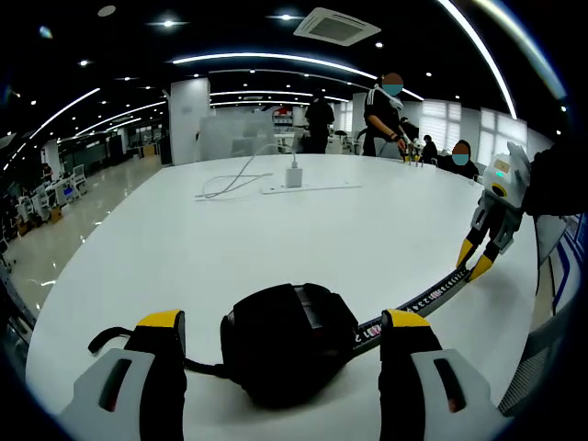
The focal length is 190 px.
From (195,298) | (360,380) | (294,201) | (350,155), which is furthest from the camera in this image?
(350,155)

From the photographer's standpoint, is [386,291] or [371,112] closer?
[386,291]

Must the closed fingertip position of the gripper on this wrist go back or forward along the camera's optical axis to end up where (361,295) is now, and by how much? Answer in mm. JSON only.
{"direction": "forward", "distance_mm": 81}

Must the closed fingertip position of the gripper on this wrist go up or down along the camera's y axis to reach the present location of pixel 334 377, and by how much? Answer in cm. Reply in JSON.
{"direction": "down", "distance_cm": 6.1}

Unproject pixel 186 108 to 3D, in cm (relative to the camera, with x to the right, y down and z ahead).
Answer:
(-243.8, -270.9, 349.3)

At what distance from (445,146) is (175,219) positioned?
230.68 inches

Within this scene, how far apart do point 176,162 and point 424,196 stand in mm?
4798

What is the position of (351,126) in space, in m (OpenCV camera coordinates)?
(1.966, -3.148, 5.463)

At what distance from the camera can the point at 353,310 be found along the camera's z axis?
17.9cm

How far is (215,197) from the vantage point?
0.45 m

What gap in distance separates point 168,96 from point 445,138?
23.235ft

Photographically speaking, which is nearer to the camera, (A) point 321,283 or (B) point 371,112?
(A) point 321,283

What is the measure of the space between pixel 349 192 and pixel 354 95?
6.56 metres

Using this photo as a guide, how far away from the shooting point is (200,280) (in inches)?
8.21

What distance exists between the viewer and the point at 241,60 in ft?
10.18

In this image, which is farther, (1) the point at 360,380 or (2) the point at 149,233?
(2) the point at 149,233

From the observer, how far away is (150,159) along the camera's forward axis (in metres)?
4.04

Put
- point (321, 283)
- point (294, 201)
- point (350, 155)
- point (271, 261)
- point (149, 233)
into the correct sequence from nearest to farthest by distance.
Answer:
point (321, 283) → point (271, 261) → point (149, 233) → point (294, 201) → point (350, 155)

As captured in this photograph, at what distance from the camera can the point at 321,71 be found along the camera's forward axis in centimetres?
374.2

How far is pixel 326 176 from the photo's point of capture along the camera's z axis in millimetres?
635

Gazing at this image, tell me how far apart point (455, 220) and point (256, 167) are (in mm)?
707

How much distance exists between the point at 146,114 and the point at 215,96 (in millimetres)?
2172

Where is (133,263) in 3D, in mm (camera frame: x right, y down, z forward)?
(-235, 58, 219)

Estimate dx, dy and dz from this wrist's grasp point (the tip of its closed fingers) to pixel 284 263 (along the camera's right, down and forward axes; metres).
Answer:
(-0.011, -0.009, 0.130)

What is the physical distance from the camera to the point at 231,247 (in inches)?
10.73

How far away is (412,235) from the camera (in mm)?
308

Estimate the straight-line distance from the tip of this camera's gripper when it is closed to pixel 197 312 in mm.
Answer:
115
